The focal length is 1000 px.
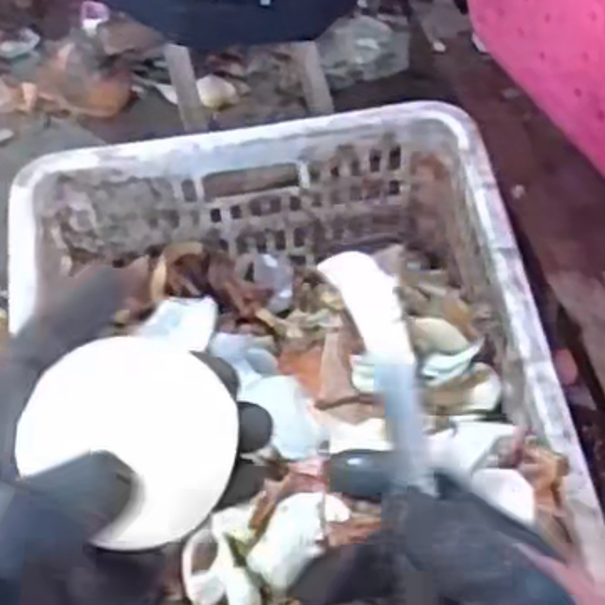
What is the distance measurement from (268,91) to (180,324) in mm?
487

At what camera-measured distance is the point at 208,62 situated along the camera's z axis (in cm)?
125.5

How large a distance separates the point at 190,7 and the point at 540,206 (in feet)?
1.178

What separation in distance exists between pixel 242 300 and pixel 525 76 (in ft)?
1.280

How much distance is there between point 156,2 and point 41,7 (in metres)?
0.378

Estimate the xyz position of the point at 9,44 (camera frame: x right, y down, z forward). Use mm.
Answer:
(-340, -298, 1238)

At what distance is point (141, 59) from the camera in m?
1.223

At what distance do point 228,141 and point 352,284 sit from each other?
0.426 meters

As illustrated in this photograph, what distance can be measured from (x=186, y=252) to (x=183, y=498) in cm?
52.0

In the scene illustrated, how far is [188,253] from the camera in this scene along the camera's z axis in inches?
33.07

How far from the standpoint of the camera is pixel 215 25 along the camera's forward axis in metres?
0.923

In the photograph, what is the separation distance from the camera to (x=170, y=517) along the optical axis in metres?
0.325

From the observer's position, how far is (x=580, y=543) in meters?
0.585

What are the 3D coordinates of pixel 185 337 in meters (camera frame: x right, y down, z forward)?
(-0.093, 0.029, 0.812)

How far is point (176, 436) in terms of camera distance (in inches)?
12.87

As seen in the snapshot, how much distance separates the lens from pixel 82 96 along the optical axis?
114.7 cm

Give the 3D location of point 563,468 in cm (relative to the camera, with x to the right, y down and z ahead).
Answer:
(16.3, 10.3, 60.6)

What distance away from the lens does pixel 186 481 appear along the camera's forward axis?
32.9cm
